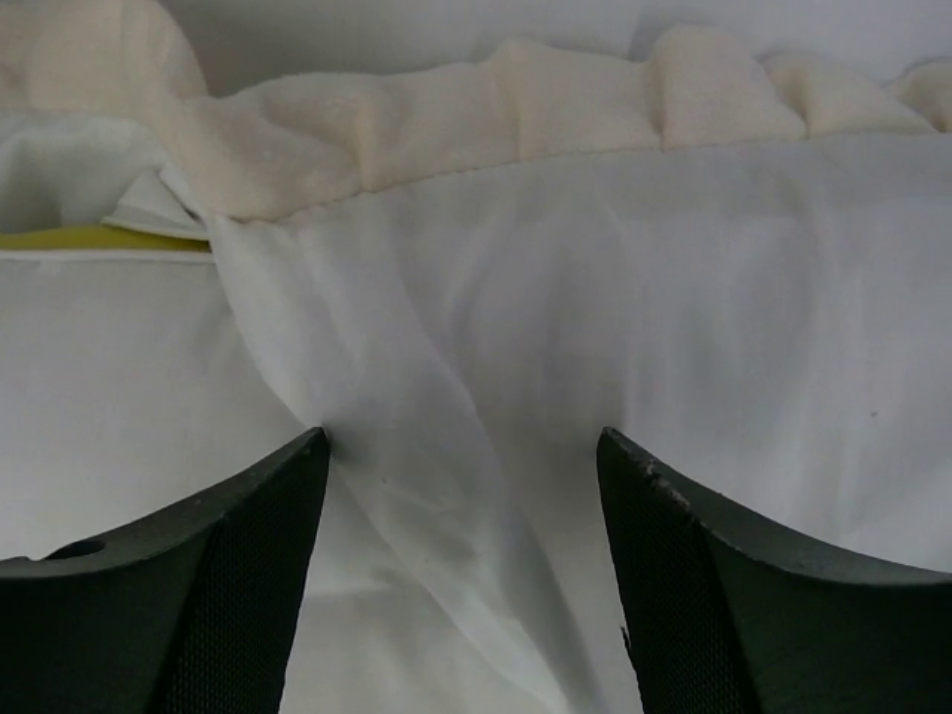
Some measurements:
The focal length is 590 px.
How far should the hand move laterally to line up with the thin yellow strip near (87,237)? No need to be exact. 4in left
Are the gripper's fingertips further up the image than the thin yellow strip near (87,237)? no
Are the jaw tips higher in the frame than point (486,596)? yes
